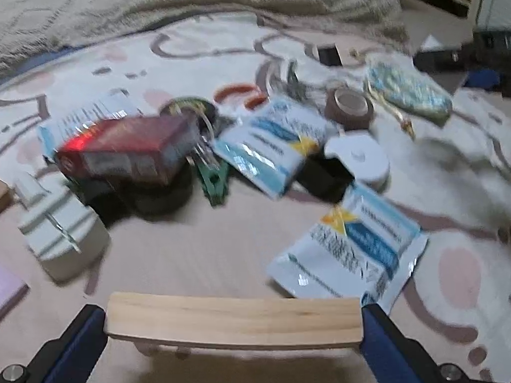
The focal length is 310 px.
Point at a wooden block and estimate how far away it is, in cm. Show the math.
Position in the image: (249, 324)
Opposite edges: (233, 348), (234, 298)
Size in the image = √((234 − 233)² + (348 − 298)²) = 50 px
Actual size ≈ 1.8 cm
Distance from the camera = focal length × actual size / size in the image = 310 × 1.8 / 50 = 11.2 cm
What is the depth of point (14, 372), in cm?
6.4
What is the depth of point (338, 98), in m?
0.23
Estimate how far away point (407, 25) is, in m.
0.59
